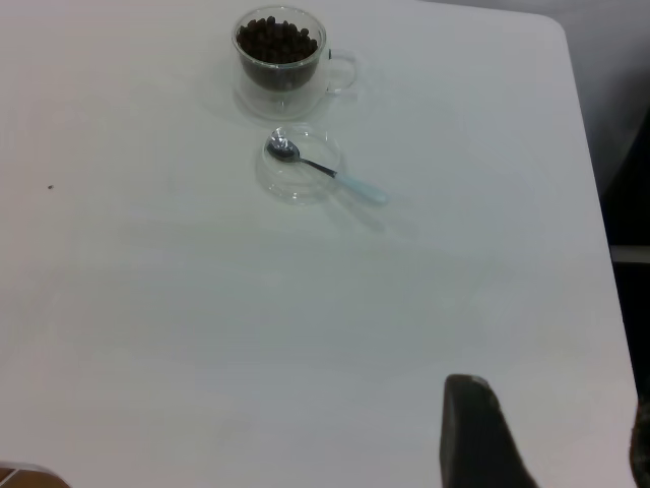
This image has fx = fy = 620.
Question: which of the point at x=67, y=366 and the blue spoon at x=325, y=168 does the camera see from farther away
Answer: The blue spoon at x=325, y=168

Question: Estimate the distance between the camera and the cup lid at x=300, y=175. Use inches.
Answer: 22.9 inches

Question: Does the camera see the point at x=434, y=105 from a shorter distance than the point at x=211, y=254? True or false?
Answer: False

